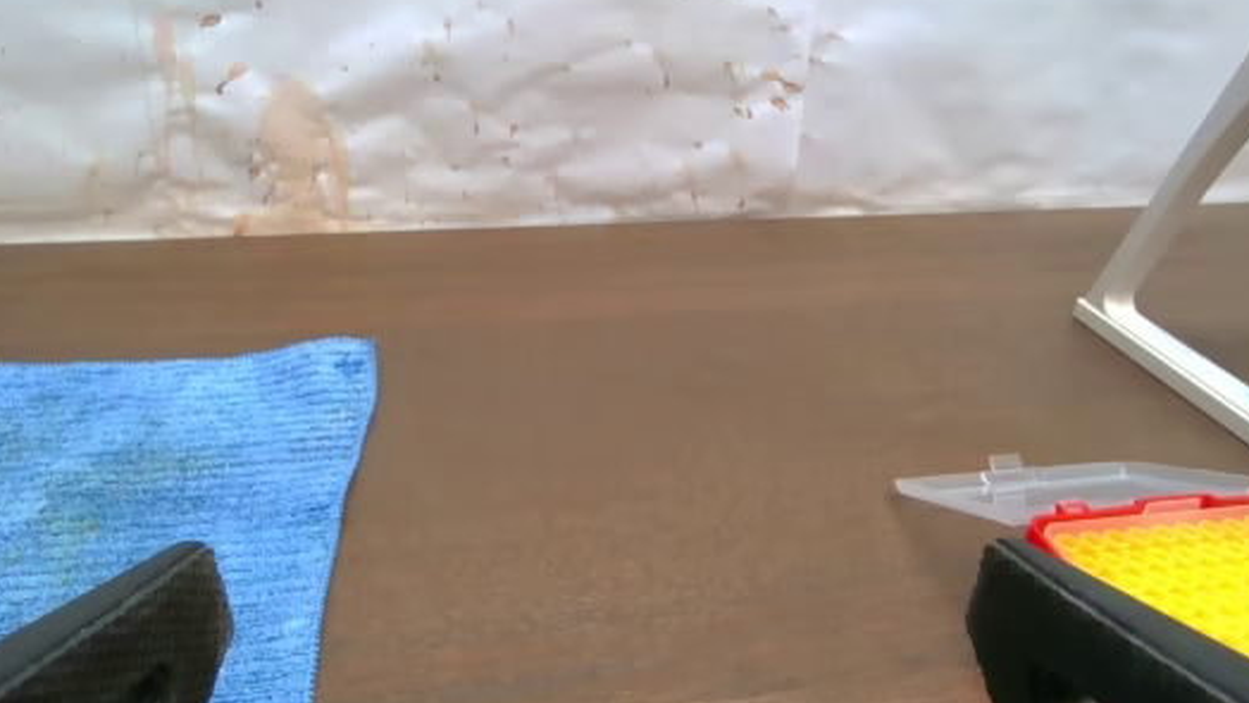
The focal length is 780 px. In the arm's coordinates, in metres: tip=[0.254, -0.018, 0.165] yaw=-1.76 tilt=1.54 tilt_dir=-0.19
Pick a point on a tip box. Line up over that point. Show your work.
Tip box: at (1214, 563)
Where the gripper would land: below the picture
Error right in the picture ≈ 0.220 m
Error up in the picture ≈ 0.142 m
Picture right, in the arm's axes = (cos(yaw), sin(yaw)) = (cos(-1.76), sin(-1.76)) = (-0.188, -0.982)
Picture up, in the arm's axes = (-sin(yaw), cos(yaw)) = (0.982, -0.188)
Move = error right × picture right + error up × picture up = 0.220 × (-0.188, -0.982) + 0.142 × (0.982, -0.188) = (0.098, -0.243) m
New position = tip + move = (0.254, -0.018) + (0.098, -0.243) = (0.352, -0.261) m
Length of the move = √(0.098² + (-0.243)²) = 0.262 m
Lined up to begin with (within 0.02 m)? 0.262 ≥ 0.02, so no
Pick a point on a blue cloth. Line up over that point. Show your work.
Blue cloth: at (48, 465)
Where the gripper would land: below the picture
Error right in the picture ≈ -0.256 m
Error up in the picture ≈ 0.193 m
Picture right, in the arm's axes = (cos(yaw), sin(yaw)) = (cos(-1.76), sin(-1.76)) = (-0.188, -0.982)
Picture up, in the arm's axes = (-sin(yaw), cos(yaw)) = (0.982, -0.188)
Move = error right × picture right + error up × picture up = -0.256 × (-0.188, -0.982) + 0.193 × (0.982, -0.188) = (0.238, 0.215) m
New position = tip + move = (0.254, -0.018) + (0.238, 0.215) = (0.492, 0.197) m
Length of the move = √(0.238² + 0.215²) = 0.321 m
Lined up to begin with (within 0.02 m)? 0.321 ≥ 0.02, so no
